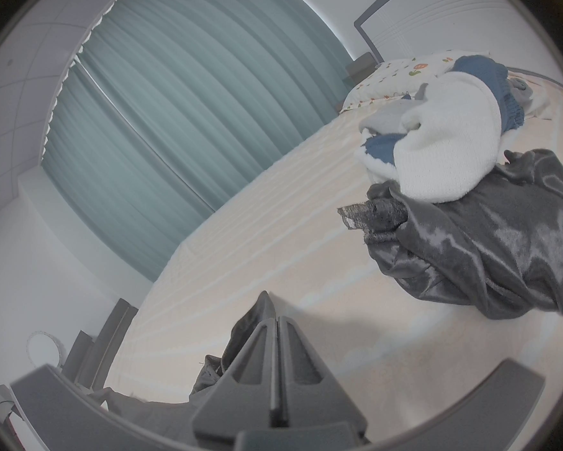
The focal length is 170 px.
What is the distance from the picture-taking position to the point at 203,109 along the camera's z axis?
3.506 feet

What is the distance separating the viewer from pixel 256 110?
1.120 m

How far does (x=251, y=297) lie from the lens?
0.781 feet

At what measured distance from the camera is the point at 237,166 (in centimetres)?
132.9

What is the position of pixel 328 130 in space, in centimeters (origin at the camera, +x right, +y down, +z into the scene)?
(22.7, -45.0, 72.1)

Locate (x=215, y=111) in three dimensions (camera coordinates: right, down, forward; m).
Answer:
(-0.503, -0.886, 1.090)

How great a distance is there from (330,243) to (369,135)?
0.204 m

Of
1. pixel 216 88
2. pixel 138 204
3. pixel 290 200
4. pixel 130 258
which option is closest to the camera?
pixel 290 200

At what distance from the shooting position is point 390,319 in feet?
0.361

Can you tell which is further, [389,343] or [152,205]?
[152,205]

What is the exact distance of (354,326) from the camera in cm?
12.4

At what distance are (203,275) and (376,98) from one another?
89.3 centimetres

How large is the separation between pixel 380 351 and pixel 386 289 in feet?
0.179

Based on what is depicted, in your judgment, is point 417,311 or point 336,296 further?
point 336,296

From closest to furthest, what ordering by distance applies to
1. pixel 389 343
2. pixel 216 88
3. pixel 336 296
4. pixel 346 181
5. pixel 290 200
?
pixel 389 343, pixel 336 296, pixel 346 181, pixel 290 200, pixel 216 88

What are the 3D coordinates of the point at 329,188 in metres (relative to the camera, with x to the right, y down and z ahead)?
(0.096, -0.075, 0.324)

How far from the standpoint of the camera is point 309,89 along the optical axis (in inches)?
42.19

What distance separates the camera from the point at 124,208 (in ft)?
4.526

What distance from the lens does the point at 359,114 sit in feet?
1.880

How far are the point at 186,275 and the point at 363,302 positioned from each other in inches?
23.67

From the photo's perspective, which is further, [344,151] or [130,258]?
[130,258]

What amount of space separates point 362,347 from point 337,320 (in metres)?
0.035

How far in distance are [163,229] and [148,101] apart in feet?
4.201
